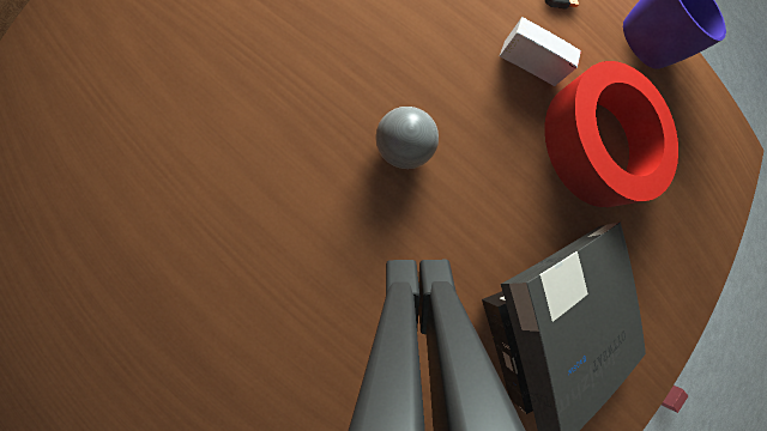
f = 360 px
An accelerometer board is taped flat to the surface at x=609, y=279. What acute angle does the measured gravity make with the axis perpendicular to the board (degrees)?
21

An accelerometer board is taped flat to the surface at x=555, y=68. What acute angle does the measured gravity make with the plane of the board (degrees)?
0

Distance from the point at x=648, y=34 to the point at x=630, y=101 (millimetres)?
89

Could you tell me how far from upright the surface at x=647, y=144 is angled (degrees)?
0

